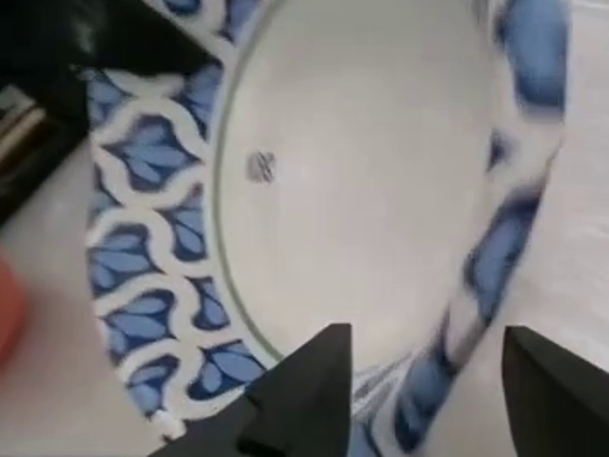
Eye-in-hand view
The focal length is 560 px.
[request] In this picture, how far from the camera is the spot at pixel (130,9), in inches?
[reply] About 8.3 in.
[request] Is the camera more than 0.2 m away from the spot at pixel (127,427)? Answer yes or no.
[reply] Yes.
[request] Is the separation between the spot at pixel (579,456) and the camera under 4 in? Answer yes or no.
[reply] Yes.
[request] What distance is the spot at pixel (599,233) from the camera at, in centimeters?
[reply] I'd estimate 30.7 cm.
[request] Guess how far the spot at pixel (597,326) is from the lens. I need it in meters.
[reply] Estimated at 0.278 m.
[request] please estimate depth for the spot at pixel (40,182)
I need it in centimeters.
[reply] Somewhere near 66.8 cm.
